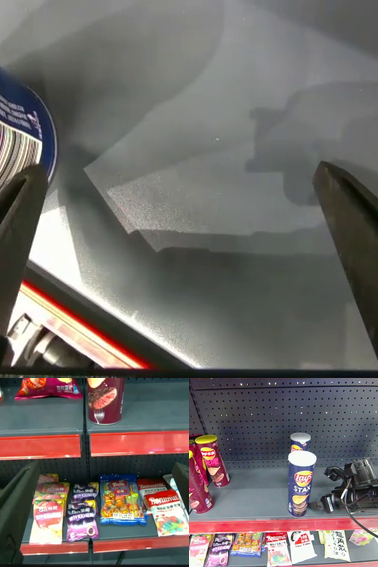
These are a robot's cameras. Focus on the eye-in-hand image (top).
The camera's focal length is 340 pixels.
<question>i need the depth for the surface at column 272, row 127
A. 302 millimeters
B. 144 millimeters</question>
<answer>B. 144 millimeters</answer>
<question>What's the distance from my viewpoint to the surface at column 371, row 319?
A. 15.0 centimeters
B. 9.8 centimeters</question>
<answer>B. 9.8 centimeters</answer>
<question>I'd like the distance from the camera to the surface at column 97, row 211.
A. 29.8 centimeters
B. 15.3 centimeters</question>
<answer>B. 15.3 centimeters</answer>
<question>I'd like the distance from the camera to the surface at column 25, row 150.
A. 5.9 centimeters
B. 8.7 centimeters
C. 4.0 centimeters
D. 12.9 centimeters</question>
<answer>D. 12.9 centimeters</answer>
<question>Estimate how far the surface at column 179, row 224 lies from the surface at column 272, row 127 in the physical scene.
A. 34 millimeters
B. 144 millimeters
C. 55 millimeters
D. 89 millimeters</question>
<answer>C. 55 millimeters</answer>
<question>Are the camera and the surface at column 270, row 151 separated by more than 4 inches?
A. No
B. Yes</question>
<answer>B. Yes</answer>
